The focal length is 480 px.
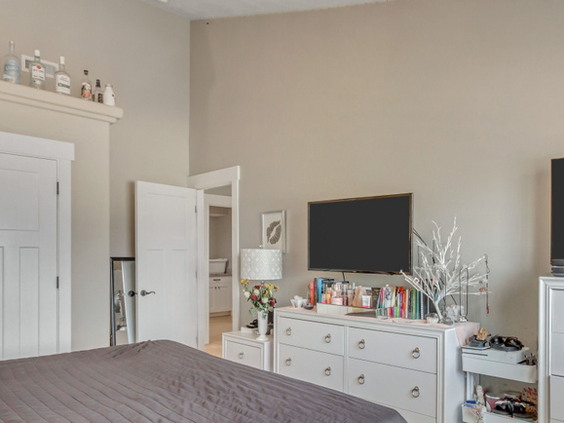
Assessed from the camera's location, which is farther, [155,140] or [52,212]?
[155,140]

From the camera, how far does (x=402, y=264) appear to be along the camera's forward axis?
304cm

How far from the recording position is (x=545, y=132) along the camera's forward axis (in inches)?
105

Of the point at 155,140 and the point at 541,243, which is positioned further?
the point at 155,140

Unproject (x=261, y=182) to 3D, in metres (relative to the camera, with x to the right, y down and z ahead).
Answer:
(-0.17, -0.25, 4.35)

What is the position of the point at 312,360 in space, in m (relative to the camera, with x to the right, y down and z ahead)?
(0.21, 1.02, 3.22)

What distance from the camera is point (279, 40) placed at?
14.1 feet

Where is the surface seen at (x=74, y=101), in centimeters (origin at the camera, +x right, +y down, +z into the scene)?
(-158, -83, 394)

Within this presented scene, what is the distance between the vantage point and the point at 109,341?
14.1ft

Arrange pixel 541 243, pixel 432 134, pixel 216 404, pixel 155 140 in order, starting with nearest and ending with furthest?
pixel 216 404 → pixel 541 243 → pixel 432 134 → pixel 155 140

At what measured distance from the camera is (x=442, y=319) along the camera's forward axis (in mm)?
2757

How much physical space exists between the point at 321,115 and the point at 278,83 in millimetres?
603

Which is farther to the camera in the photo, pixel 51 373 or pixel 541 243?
pixel 541 243

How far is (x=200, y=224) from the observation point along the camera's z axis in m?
5.00

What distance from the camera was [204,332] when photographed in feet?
16.0

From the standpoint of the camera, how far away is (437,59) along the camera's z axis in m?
3.21

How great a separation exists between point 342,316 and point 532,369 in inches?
46.8

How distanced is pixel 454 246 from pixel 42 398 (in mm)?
2371

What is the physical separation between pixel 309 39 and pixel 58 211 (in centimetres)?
237

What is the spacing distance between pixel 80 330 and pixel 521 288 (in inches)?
136

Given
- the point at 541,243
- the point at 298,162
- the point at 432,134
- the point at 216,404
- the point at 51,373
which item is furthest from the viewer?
the point at 298,162

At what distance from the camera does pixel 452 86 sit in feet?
10.2

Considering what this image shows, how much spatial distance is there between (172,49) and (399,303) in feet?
11.5
